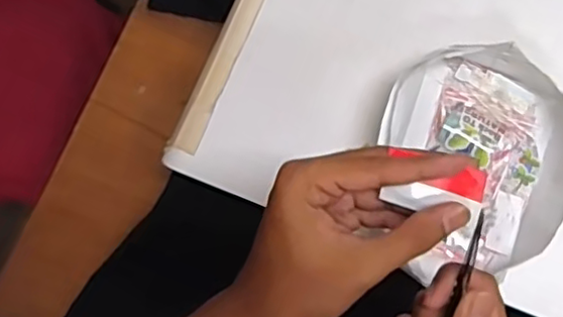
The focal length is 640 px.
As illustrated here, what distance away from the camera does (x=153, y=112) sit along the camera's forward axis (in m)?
0.751

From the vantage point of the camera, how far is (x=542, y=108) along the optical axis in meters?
0.532

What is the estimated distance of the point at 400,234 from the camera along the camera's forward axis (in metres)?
0.345

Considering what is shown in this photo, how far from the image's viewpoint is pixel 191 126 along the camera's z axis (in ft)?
1.922

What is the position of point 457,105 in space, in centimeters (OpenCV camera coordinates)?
(15.3, -4.5, 53.8)

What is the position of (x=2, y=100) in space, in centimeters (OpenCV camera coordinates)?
(-43.7, -9.8, 110.7)

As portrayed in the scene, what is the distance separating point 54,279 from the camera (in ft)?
2.445

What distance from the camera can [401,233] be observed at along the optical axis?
345 millimetres

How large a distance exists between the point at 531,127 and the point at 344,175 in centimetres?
26.3

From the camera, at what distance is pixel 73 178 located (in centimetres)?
74.8

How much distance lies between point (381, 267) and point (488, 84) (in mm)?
264

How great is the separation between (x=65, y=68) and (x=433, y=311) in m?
0.900

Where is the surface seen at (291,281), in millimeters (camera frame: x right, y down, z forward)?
(7, 63, 350)

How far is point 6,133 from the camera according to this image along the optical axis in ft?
3.661

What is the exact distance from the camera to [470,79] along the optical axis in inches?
21.39

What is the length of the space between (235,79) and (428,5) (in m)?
0.185
